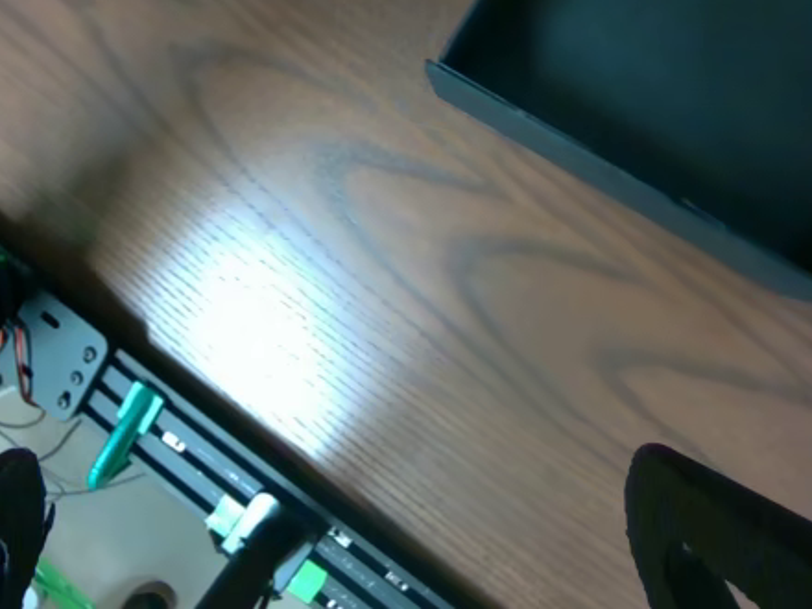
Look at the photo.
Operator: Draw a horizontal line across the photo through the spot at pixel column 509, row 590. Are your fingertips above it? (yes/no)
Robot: yes
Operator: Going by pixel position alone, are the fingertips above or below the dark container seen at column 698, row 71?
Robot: below
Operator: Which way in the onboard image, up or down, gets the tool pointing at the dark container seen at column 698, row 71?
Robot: up
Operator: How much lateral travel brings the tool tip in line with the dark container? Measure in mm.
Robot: right by 188
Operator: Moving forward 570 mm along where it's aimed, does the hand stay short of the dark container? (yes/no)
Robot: no
